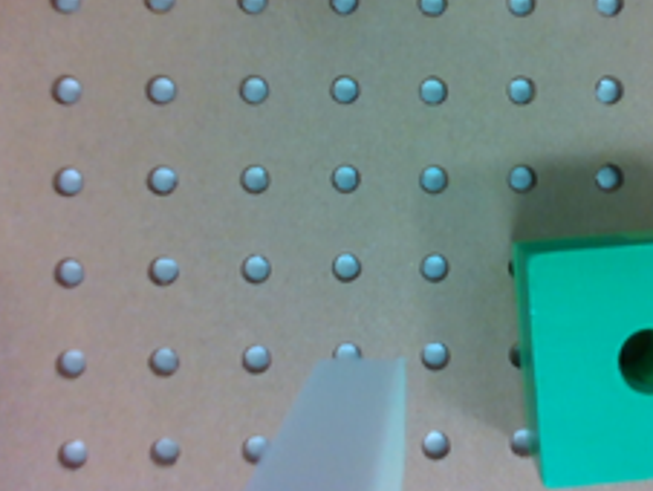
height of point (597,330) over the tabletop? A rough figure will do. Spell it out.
three centimetres
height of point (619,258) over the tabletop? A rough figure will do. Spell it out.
three centimetres
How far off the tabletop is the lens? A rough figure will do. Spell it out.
twenty-five centimetres
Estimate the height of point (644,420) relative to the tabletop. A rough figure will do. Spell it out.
three centimetres
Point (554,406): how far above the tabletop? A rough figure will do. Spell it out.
three centimetres
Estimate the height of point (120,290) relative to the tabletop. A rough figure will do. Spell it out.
zero centimetres
